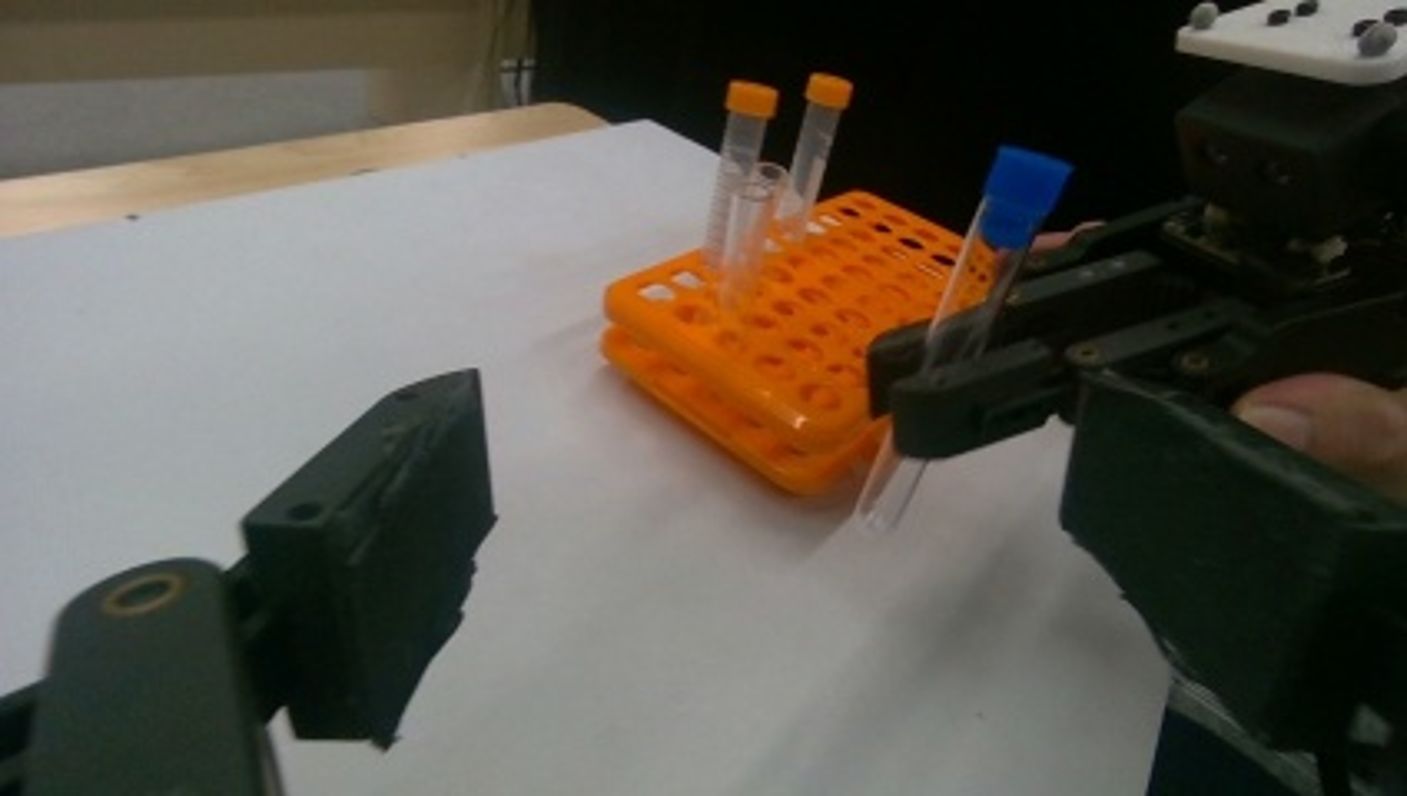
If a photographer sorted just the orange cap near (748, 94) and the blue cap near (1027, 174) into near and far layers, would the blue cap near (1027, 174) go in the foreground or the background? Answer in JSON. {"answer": "the foreground"}
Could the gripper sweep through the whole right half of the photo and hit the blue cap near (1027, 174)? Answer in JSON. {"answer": "yes"}
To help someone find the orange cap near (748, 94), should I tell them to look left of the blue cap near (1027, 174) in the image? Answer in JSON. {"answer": "yes"}
